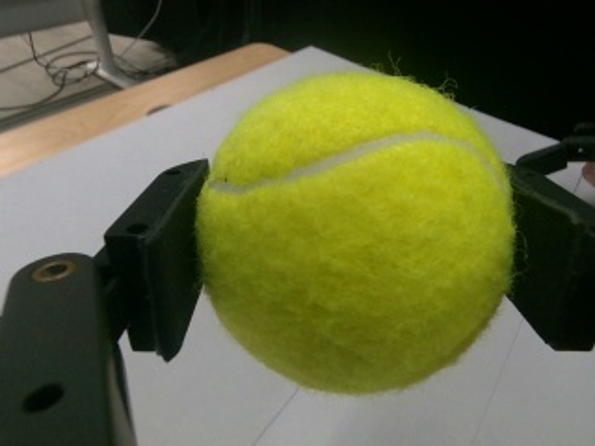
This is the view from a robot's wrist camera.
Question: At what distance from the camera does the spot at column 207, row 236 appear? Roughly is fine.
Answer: 0.09m

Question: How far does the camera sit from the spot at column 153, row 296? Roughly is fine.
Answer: 0.08m

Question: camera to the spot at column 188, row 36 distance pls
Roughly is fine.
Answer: 1.80m

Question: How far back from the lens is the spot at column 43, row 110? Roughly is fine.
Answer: 1.70m

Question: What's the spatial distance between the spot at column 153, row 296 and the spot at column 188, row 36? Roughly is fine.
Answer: 1.96m

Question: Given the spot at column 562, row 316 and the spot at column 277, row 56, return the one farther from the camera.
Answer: The spot at column 277, row 56

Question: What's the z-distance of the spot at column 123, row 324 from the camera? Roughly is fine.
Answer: 0.08m

